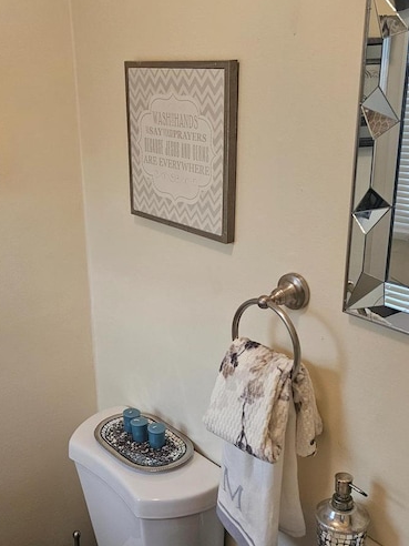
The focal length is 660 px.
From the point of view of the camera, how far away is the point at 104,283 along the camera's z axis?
1.71 meters

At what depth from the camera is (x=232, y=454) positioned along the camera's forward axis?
3.96ft

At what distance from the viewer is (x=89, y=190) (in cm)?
168

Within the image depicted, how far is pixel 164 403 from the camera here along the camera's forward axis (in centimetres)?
161

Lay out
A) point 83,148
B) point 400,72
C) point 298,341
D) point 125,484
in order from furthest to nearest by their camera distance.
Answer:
point 83,148, point 125,484, point 298,341, point 400,72

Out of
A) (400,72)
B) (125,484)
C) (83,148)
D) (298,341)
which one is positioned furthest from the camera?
(83,148)

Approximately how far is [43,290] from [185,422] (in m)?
0.50

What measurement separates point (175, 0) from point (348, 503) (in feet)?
3.14

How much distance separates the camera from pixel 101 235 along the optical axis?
1674 mm

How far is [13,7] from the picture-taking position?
1.48 meters

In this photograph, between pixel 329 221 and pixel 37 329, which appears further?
pixel 37 329

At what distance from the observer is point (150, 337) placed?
1.59 m

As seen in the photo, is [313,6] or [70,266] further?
[70,266]

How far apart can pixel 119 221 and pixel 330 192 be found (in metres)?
0.66

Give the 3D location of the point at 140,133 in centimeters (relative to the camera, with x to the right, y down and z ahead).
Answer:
(-14, -30, 142)

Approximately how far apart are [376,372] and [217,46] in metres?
0.63

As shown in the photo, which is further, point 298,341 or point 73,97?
point 73,97

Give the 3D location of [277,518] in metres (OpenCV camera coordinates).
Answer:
(0.13, 0.43, 1.16)

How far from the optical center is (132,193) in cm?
149

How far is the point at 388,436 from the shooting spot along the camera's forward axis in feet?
3.50

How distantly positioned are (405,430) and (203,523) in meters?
0.57

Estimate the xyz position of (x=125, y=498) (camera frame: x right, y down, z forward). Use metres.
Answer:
(-0.17, 0.49, 1.40)

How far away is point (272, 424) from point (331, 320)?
20 cm
